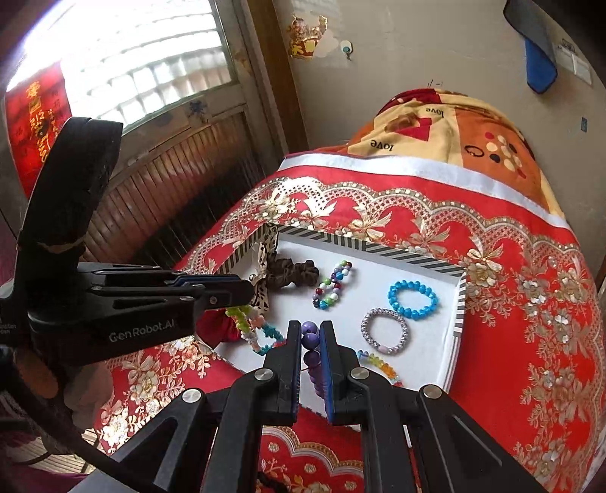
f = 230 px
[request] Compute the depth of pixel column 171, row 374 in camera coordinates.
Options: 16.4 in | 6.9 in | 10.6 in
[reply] 10.6 in
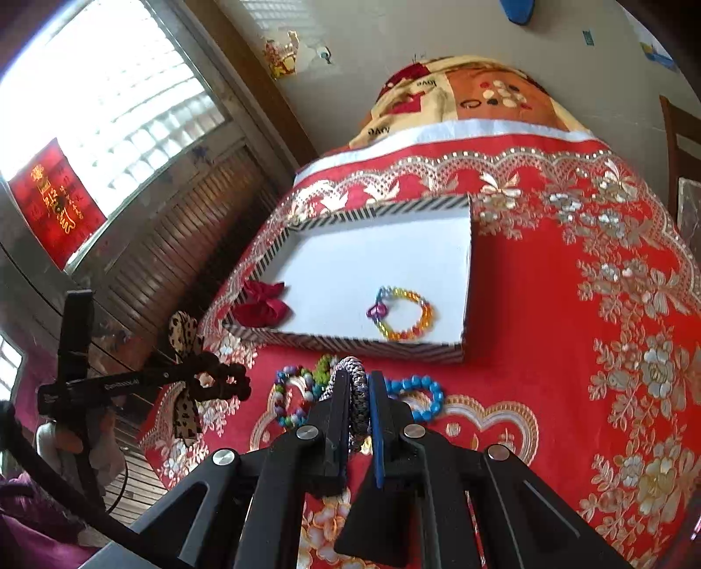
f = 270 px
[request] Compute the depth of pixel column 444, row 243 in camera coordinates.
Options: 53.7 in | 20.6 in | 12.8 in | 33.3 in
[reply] 12.8 in
